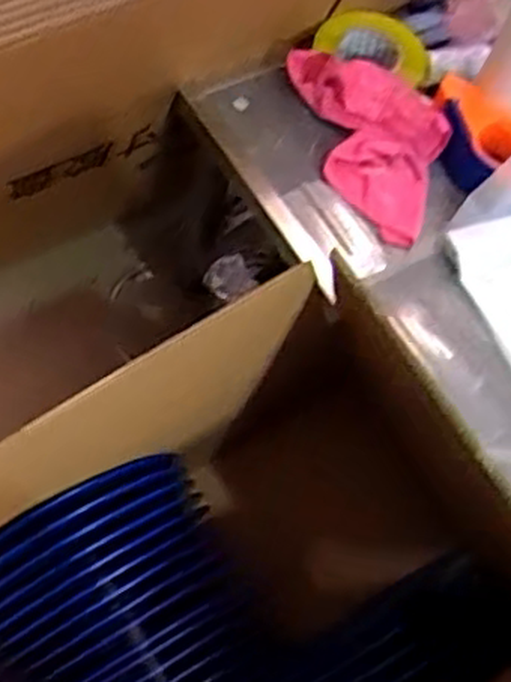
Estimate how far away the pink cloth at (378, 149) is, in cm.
104.2
